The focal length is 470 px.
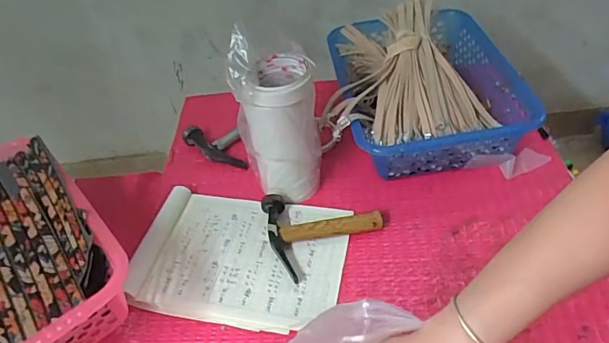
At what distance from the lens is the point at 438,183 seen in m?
0.705

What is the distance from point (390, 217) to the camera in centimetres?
66.5

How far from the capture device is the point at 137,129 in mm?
1745

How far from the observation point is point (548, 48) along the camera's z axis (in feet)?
5.304

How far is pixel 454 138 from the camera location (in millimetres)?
636

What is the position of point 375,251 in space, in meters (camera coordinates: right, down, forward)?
(0.096, 0.107, 0.632)

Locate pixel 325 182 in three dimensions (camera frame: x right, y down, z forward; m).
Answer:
(0.033, 0.018, 0.728)

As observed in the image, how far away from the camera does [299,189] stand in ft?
2.273

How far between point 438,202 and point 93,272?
462 millimetres

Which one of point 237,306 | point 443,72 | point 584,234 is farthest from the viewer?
point 443,72

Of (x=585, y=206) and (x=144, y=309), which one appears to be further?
(x=144, y=309)

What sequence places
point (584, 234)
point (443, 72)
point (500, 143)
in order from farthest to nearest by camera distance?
point (443, 72) → point (500, 143) → point (584, 234)

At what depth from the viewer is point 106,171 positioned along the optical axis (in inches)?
77.83

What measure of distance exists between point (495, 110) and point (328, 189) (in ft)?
0.994

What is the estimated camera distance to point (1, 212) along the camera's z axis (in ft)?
1.919

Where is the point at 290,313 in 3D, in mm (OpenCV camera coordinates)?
(-17, 173, 574)

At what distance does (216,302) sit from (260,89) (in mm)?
272

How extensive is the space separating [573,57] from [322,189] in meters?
1.381

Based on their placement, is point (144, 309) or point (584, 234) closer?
point (584, 234)

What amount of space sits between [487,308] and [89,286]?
426mm

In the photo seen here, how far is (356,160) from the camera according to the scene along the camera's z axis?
0.755 m

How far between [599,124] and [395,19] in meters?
1.386

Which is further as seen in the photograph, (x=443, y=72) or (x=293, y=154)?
(x=443, y=72)
